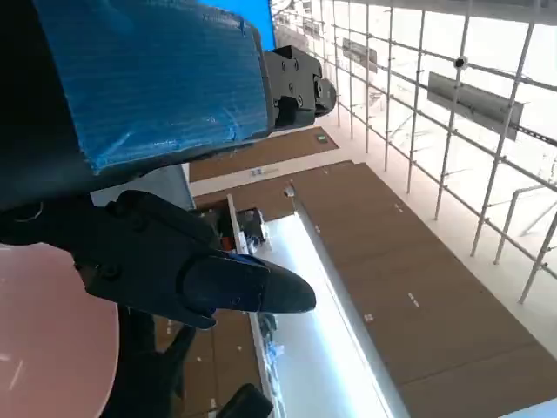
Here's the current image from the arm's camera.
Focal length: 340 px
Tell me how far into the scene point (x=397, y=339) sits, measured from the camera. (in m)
Approx. 2.50 metres
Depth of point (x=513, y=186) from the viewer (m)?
Approx. 3.11 metres
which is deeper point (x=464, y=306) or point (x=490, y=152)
Point (x=490, y=152)
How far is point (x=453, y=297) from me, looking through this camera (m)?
Approx. 2.72 metres
